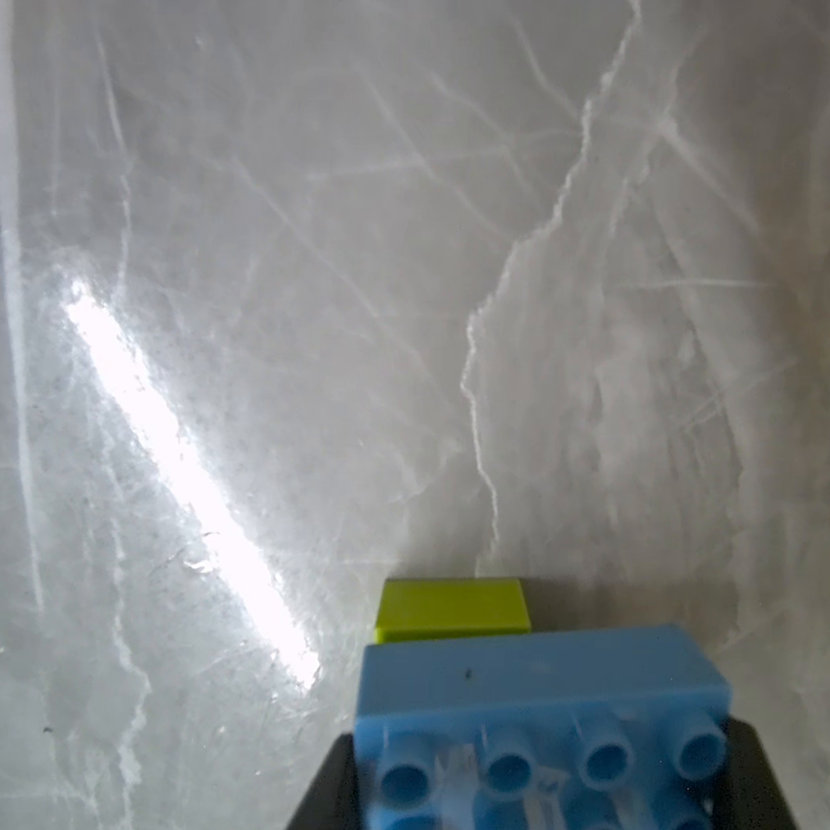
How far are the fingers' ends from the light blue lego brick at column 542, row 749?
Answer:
About 16 millimetres.
